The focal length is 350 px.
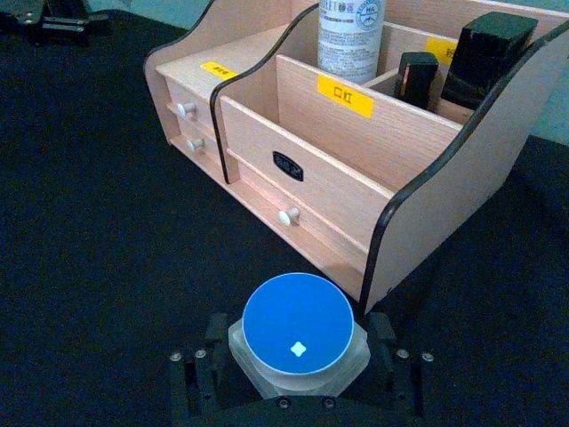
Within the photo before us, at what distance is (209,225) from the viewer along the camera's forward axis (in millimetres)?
294

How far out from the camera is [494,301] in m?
0.228

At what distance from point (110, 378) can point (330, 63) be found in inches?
9.90

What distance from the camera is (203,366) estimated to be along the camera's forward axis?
129 millimetres

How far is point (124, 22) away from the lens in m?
0.720

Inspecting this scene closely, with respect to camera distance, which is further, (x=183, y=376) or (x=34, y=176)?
(x=34, y=176)

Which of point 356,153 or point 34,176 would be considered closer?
point 356,153

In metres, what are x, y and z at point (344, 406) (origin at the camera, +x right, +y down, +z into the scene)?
(0.018, 0.056, 0.100)

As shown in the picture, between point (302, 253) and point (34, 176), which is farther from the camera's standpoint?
point (34, 176)

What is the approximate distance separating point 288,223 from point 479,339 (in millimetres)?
143

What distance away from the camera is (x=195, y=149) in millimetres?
337

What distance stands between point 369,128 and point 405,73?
4.0 centimetres

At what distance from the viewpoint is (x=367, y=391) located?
7.72 inches

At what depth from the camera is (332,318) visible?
16.5 cm

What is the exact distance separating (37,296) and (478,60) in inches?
12.73

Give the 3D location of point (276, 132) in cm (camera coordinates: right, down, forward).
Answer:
(-0.4, -5.2, 22.4)

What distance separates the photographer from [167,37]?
2.089 feet
